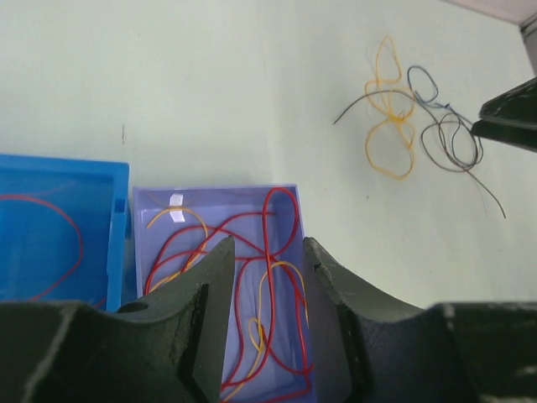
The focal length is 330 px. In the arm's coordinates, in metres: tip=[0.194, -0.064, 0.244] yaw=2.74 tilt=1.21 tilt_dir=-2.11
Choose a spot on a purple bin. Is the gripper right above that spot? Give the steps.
Purple bin: at (215, 205)
Where the gripper would land: (199, 282)
Error right in the image ~ 0.013 m
Error up in the image ~ 0.089 m
Image right, in the arm's axes = (cos(yaw), sin(yaw)) = (cos(2.74), sin(2.74)) = (-0.920, 0.391)
Image up, in the arm's axes = (-sin(yaw), cos(yaw)) = (-0.391, -0.920)
Move = error right * image right + error up * image up = 0.013 * (-0.920, 0.391) + 0.089 * (-0.391, -0.920) = (-0.047, -0.077) m
Goal = tip + move = (0.194, -0.064) + (-0.047, -0.077) = (0.147, -0.141) m
Length of the move = sqrt((-0.047)**2 + (-0.077)**2) = 0.090 m
Lined up (within 0.02 m)? 0.090 >= 0.02, so no
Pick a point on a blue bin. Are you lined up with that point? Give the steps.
Blue bin: at (60, 205)
Where the gripper would land: (199, 282)
Error right in the image ~ -0.139 m
Error up in the image ~ 0.067 m
Image right, in the arm's axes = (cos(yaw), sin(yaw)) = (cos(2.74), sin(2.74)) = (-0.920, 0.391)
Image up, in the arm's axes = (-sin(yaw), cos(yaw)) = (-0.391, -0.920)
Move = error right * image right + error up * image up = -0.139 * (-0.920, 0.391) + 0.067 * (-0.391, -0.920) = (0.102, -0.116) m
Goal = tip + move = (0.194, -0.064) + (0.102, -0.116) = (0.296, -0.180) m
Length of the move = sqrt(0.102**2 + (-0.116)**2) = 0.154 m
Lined up (within 0.02 m)? 0.154 >= 0.02, so no
